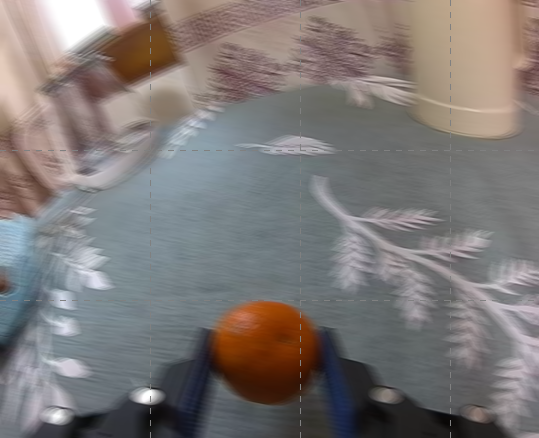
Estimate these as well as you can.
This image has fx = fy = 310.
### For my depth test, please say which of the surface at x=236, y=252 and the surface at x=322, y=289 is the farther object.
the surface at x=236, y=252

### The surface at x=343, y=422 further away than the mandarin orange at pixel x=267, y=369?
no

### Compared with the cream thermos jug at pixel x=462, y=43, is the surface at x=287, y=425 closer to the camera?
yes

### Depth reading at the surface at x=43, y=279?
270 mm

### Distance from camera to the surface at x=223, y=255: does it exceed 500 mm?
no

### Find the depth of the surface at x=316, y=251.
187 mm

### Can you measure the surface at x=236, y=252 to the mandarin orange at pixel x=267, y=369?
120 mm

